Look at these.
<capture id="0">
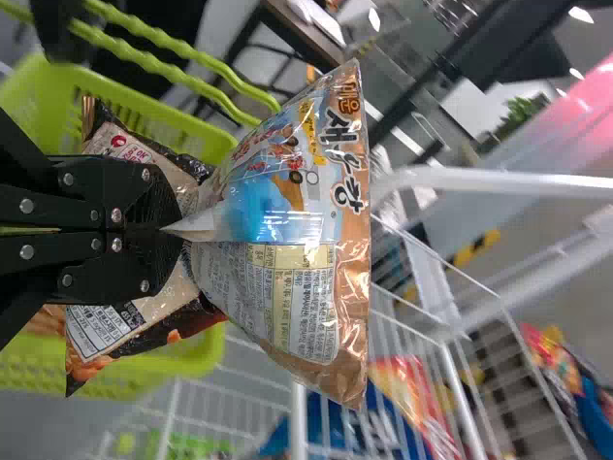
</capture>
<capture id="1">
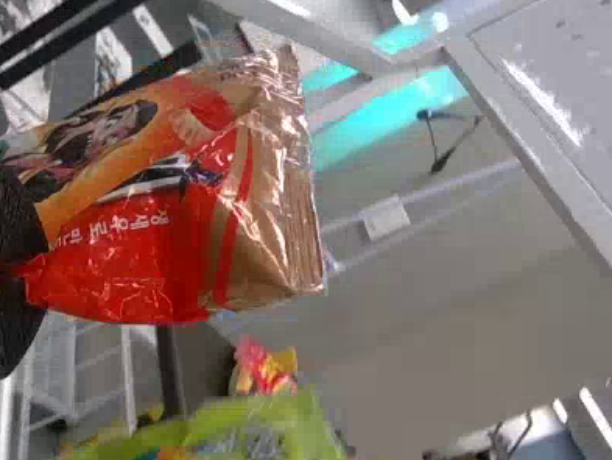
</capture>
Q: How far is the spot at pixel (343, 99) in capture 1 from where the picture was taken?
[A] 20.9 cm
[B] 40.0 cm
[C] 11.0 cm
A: B
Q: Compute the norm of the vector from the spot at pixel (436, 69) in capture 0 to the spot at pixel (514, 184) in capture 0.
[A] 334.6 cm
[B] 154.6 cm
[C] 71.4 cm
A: B
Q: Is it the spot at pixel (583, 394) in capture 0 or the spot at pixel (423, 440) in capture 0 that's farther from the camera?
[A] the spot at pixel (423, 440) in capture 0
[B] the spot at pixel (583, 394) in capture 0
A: B
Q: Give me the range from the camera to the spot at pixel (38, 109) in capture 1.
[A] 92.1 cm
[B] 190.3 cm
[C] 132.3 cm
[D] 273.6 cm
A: D
